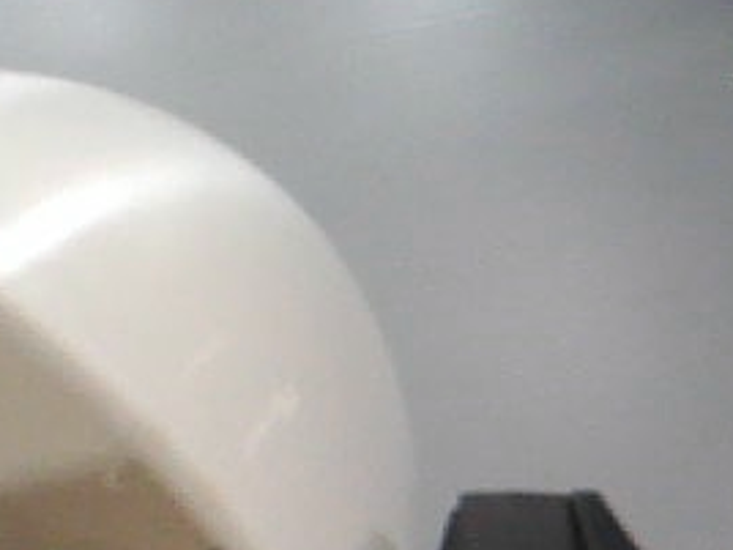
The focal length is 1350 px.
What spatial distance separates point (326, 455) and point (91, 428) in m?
0.055

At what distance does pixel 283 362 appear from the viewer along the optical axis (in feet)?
0.360

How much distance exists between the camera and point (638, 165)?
64.76 inches

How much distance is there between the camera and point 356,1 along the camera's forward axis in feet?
6.516

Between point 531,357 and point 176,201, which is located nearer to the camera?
point 176,201

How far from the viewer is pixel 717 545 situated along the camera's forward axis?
1236 mm

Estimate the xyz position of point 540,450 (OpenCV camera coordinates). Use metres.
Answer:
(0.172, 0.174, 1.342)

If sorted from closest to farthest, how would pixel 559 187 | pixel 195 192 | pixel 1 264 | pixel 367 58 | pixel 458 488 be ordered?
pixel 1 264
pixel 195 192
pixel 458 488
pixel 559 187
pixel 367 58

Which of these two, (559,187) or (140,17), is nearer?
(559,187)

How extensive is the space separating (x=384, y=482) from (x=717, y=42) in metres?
1.791

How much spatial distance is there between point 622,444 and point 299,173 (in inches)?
23.18

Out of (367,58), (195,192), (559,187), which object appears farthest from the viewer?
(367,58)

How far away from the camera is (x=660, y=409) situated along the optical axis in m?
1.363

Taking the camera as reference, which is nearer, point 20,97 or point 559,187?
point 20,97

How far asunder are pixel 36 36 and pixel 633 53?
0.874 meters

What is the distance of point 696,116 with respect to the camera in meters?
1.702

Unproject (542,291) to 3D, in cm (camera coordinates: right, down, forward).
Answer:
(19.7, 1.8, 150.5)

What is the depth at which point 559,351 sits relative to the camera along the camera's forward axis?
143.4cm

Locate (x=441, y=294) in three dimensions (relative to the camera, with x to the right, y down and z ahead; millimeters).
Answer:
(85, 21, 1520)

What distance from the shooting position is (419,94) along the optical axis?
1.802 metres

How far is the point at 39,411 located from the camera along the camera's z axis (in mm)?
159

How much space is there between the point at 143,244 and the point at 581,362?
1343 millimetres

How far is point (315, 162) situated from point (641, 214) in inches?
16.55
